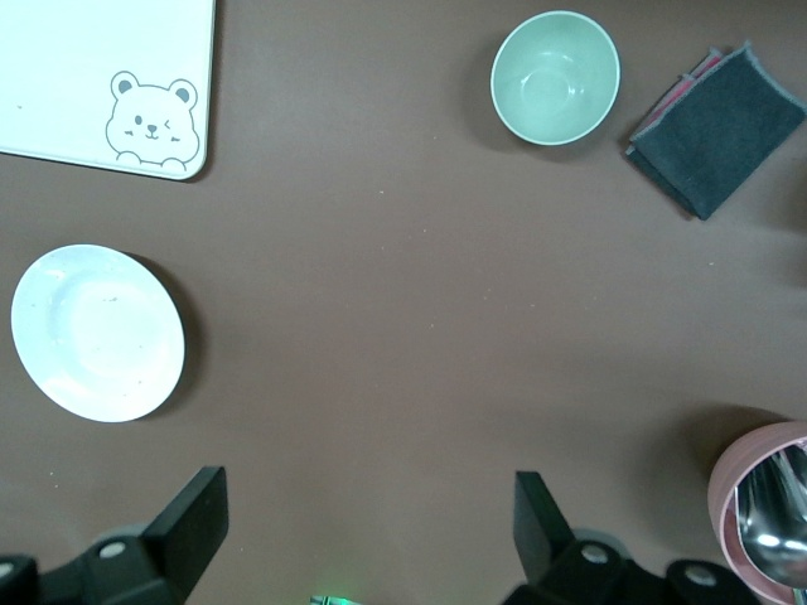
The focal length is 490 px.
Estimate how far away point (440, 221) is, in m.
0.550
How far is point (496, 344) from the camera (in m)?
0.572
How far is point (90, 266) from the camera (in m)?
0.586
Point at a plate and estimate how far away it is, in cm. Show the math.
Position in the image: (96, 327)
Edge pixels: (31, 266), (164, 399)
Span in pixels = sqrt((164 - 31)^2 + (399 - 266)^2) = 188 px
Actual span: about 22.9 cm
Distance = focal length * actual span / span in pixels = 490 * 22.9 / 188 = 59.7 cm
